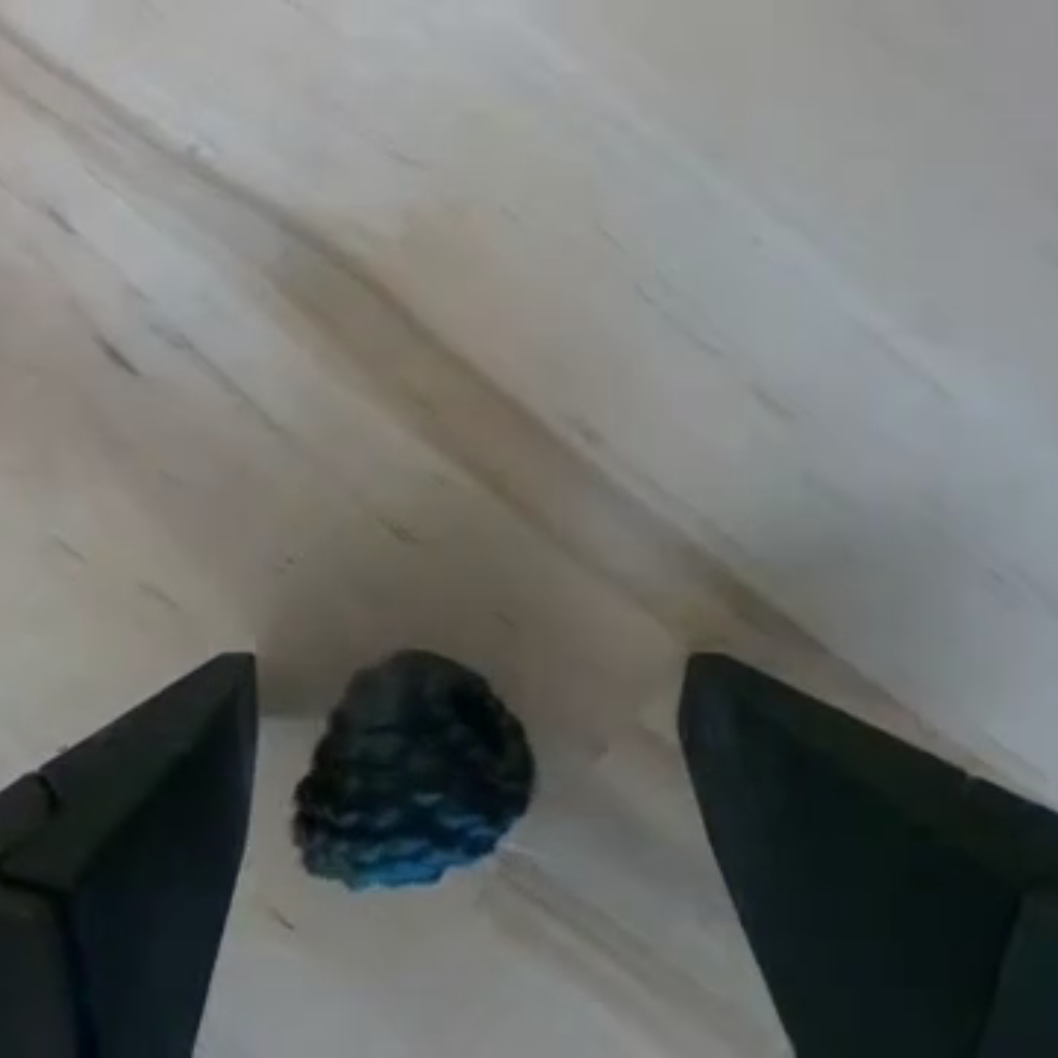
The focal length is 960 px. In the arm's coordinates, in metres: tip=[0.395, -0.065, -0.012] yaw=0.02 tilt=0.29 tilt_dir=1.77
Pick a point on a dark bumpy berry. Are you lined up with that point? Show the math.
Dark bumpy berry: at (412, 771)
Going straight down, the gripper lands at: (491, 703)
Offset right in the image ≈ -0.009 m
Offset up in the image ≈ -0.003 m
Image right, in the arm's axes = (cos(yaw), sin(yaw)) = (cos(0.02), sin(0.02)) = (1.000, 0.020)
Image up, in the arm's axes = (-sin(yaw), cos(yaw)) = (-0.020, 1.000)
Move = offset right × image right + offset up × image up = -0.009 × (1.000, 0.020) + (-0.003) × (-0.020, 1.000) = (-0.009, -0.003) m
Goal = tip + move = (0.395, -0.065) + (-0.009, -0.003) = (0.386, -0.068) m
Length of the move = √((-0.009)² + (-0.003)²) = 0.009 m
Lined up (within 0.02 m)? 0.009 < 0.02, so yes
